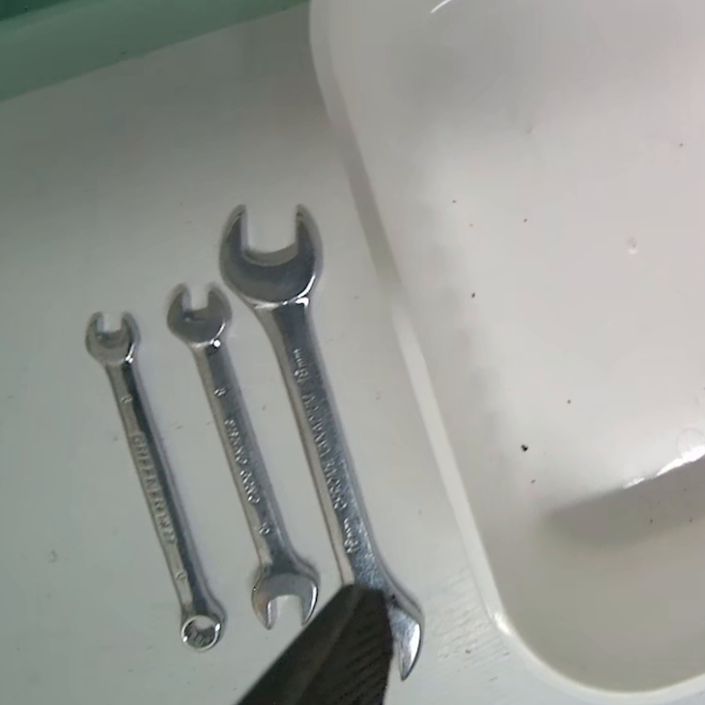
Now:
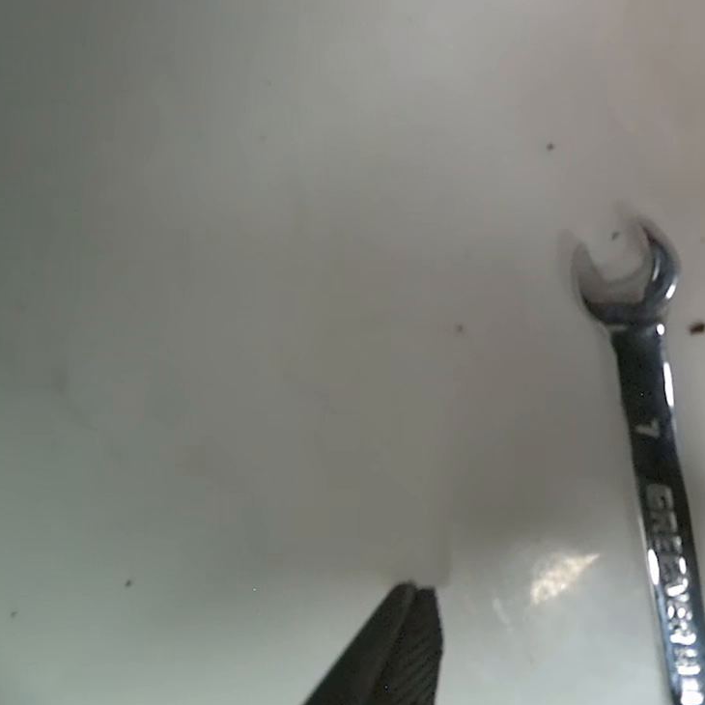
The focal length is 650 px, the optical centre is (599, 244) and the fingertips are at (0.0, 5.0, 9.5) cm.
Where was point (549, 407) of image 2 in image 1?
out of view
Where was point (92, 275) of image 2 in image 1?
[557, 94]
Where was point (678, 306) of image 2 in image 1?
out of view
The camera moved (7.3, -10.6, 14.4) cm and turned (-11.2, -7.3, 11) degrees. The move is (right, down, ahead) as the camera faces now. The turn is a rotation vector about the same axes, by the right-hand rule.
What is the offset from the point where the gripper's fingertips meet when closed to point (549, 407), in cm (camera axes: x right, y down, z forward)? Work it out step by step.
Match in image 1: out of view, so can't triangulate
Estimated depth ≈ 9.7 cm
Right of the camera = (x − centre x) × depth / focal length = (549 − 599) × 9.7 / 650 = -0.7 cm
Down from the camera = (y − centre y) × depth / focal length = (407 − 244) × 9.7 / 650 = 2.4 cm
Offset = (right, down, depth) − fingertips = (-0.7, 2.4, 9.7) − (0.0, 5.0, 9.5) = (-0.7, -2.6, 0.2) cm
Between the fingers? no
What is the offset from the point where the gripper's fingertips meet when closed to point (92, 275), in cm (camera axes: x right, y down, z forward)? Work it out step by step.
Match in image 1: (557, 94)
Lens distortion: small
Without the rotation = (557, 94) rotated by (11.2, 7.3, -11) degrees = (597, -43)
Parallax in x = 597 − 92 = 505 px
Pixels from centre = 597 − 599 = -2 px
Depth = (focal length × move right − pixels from centre × move ahead) / parallax = (650 × 7.3 − (-2) × 14.4) / 505 = (4745 − (-28.8)) / 505 = 4773.8 / 505 = 9.5 cm
Right of the camera = (x − centre x) × depth / focal length = (92 − 599) × 9.5 / 650 = -7.4 cm
Down from the camera = (y − centre y) × depth / focal length = (275 − 244) × 9.5 / 650 = 0.5 cm
Offset = (right, down, depth) − fingertips = (-7.4, 0.5, 9.5) − (0.0, 5.0, 9.5) = (-7.4, -4.5, 0.0) cm
Between the fingers? no
